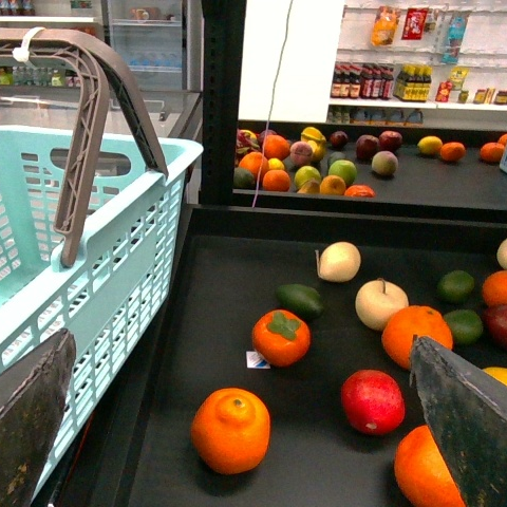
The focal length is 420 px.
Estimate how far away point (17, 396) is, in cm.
7.5
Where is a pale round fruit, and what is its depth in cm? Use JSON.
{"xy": [339, 261], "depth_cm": 80.7}
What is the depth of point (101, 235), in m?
0.278
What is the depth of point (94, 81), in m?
0.243
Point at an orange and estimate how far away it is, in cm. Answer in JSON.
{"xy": [231, 421], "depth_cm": 45.7}
